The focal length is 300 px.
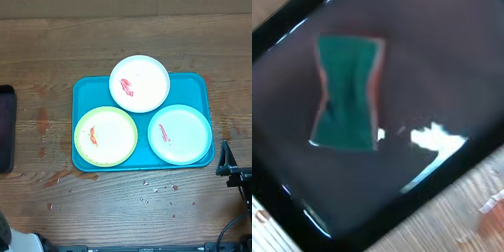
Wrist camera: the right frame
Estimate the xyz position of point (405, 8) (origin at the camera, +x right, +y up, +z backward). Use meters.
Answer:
(0.023, 0.099, -0.250)

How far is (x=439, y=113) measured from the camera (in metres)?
0.263

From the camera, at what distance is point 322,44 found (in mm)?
226

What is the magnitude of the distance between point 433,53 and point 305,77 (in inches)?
4.38

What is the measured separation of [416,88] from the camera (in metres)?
0.260

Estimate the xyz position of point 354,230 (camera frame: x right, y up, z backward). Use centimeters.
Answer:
(-2.2, -9.7, -27.7)

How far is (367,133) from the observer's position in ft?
0.791

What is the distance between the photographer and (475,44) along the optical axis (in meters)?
0.255

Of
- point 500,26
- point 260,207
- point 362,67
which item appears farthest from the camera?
point 260,207

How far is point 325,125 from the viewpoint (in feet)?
0.782

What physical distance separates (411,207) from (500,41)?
6.45 inches

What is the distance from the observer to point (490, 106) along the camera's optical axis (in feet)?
0.861

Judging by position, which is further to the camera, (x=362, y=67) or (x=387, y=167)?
(x=387, y=167)

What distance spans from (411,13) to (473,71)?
72 mm

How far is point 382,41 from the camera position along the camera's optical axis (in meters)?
0.254

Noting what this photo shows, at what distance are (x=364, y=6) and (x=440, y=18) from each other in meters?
0.065

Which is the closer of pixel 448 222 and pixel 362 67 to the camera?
pixel 362 67

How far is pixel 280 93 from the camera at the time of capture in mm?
257

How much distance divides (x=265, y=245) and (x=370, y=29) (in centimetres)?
22.2

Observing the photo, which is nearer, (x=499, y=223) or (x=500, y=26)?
(x=500, y=26)

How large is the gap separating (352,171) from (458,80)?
0.123m

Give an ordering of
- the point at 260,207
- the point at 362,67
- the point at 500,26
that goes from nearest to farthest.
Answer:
1. the point at 362,67
2. the point at 500,26
3. the point at 260,207

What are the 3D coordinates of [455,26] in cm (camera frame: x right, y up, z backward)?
(6.6, 8.4, -25.3)
